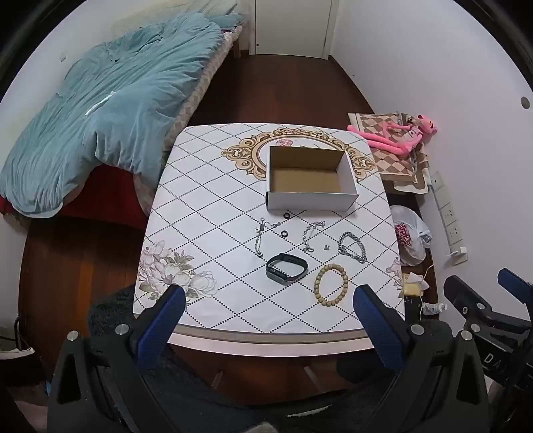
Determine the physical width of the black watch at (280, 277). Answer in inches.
2.8 inches
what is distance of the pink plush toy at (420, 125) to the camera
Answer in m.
0.675 metres
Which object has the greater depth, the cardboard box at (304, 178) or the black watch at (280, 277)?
the cardboard box
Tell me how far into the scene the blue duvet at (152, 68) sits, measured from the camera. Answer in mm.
523 millimetres
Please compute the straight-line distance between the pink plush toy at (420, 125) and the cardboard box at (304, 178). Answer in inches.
30.1 inches
